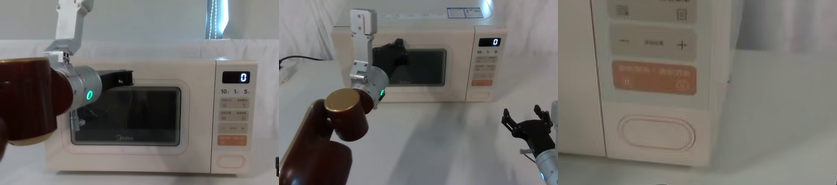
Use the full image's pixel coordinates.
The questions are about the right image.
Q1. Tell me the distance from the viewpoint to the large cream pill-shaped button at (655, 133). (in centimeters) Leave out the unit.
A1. 30.7

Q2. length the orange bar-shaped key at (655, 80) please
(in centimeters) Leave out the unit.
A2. 5.7

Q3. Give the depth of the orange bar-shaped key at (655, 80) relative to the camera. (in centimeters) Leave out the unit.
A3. 28.8

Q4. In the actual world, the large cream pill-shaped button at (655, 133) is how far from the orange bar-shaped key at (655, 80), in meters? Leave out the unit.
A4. 0.045

